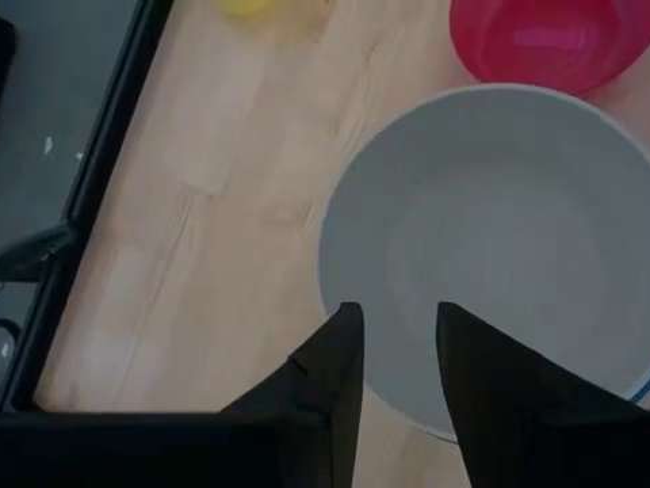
The straight-line distance between the spot at pixel (x=125, y=210) and the white bowl @ (x=511, y=232) is 348 mm.
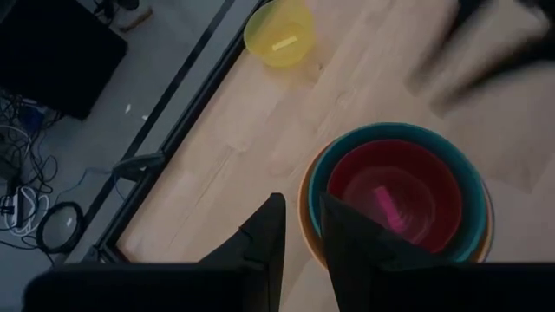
The straight-line distance between the teal bowl @ (x=468, y=188) and the orange bowl @ (x=305, y=201) is 148 mm.
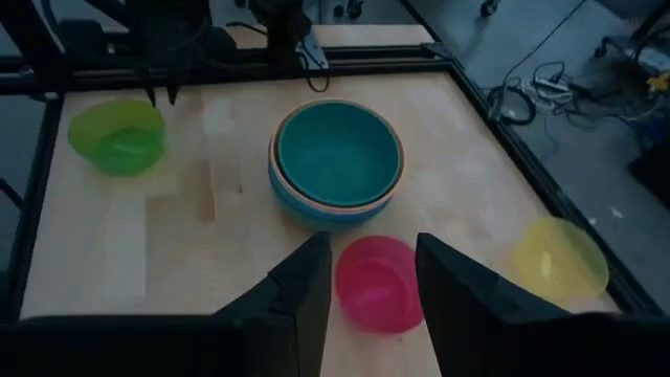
The straight-line distance between the spot at pixel (x=338, y=159) and the pink-red bowl @ (x=379, y=281) is 173 mm.
